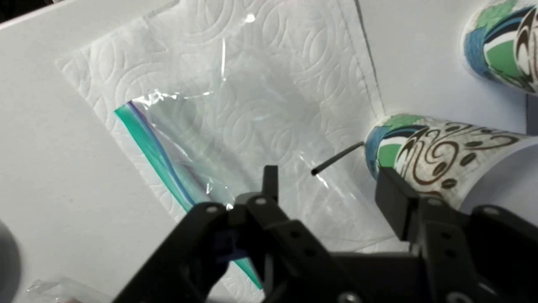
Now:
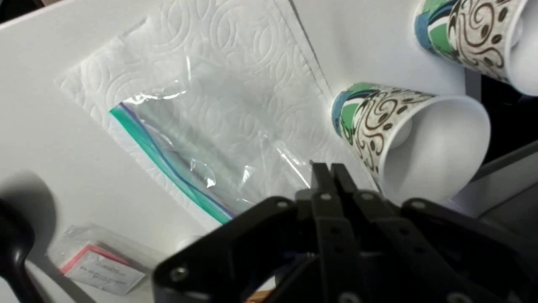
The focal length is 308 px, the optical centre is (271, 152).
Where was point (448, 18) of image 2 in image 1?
[515, 34]
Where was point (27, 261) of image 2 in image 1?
out of view
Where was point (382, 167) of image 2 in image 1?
hidden
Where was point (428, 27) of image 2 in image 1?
[485, 47]
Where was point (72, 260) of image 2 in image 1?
out of view
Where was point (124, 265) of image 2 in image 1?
out of view
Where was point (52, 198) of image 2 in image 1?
[16, 246]
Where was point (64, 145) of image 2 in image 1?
[30, 184]
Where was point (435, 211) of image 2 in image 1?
on the gripper
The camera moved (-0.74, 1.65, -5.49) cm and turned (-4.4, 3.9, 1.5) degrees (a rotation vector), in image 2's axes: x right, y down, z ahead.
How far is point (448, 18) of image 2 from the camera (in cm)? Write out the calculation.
In image 1: (515, 34)
Lens distortion: small
Corrected for the turn = (515, 34) rotated by (4.4, -3.9, -1.5) degrees = (486, 7)
Shift in x = 486 - 448 = 38 px
Pixels from centre = 486 - 271 = 215 px
Depth = (focal length * move right - pixels from centre * move ahead) / shift = (308 * (-0.74) - 215 * (-5.49)) / 38 = (-227.92 - (-1180.35)) / 38 = 952.43 / 38 = 25.1 cm
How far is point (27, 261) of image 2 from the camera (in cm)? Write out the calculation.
In image 1: out of view, so can't triangulate
Estimated depth ≈ 29.4 cm
